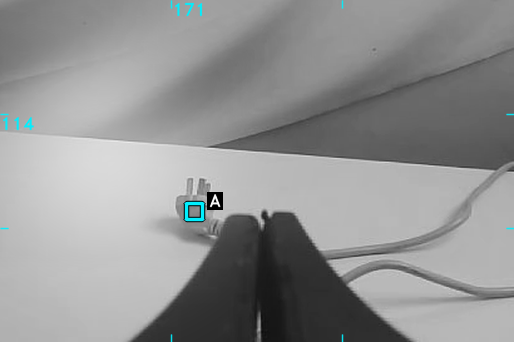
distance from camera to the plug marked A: 20.9 in
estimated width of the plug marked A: 1.3 in
